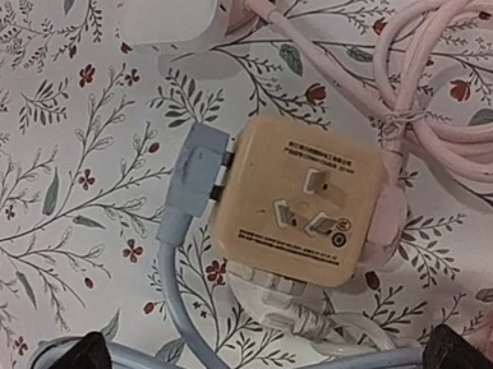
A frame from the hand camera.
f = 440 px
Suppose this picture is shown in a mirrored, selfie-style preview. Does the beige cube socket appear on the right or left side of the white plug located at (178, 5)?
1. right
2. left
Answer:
2
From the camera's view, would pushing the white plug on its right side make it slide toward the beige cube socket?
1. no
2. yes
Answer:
1
